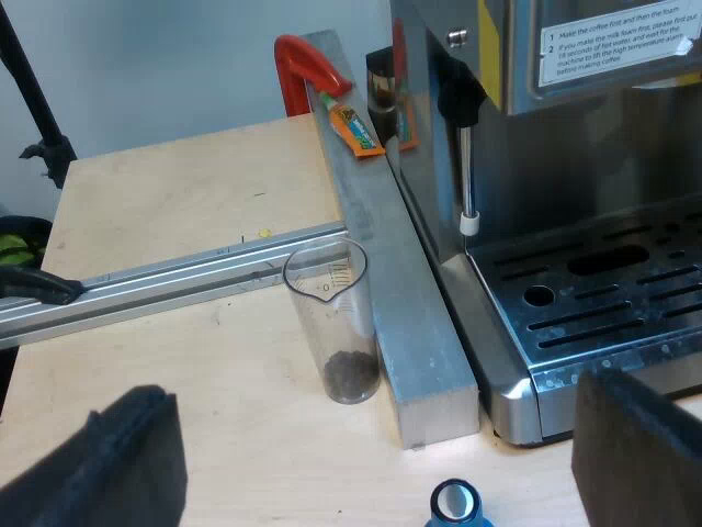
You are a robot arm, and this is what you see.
What's the range from the camera to the surface at (643, 413) in cm?
Answer:
The surface at (643, 413) appears at a camera distance of 9.7cm.
Find the depth of the surface at (17, 163). Report lengths in cm.
Answer:
The surface at (17, 163) has a depth from the camera of 130.7cm.
Give me the direct distance from the surface at (147, 478) to the surface at (224, 107). Report lengths in cm.
Answer:
A straight line from the surface at (147, 478) to the surface at (224, 107) would be 124.5cm long.
Give me the depth of the surface at (384, 181). Report lengths in cm.
Answer:
The depth at the surface at (384, 181) is 55.4cm.
Between the surface at (333, 404) and the surface at (147, 478), what's closest to the camera?
Answer:
Depth-wise, of the surface at (333, 404) and the surface at (147, 478), the nearer is the surface at (147, 478).
Quick one: how much further out is the surface at (224, 107) than the surface at (576, 311) in cm?
Answer:
The depth of the surface at (224, 107) minus the depth of the surface at (576, 311) comes out to 85.4cm.
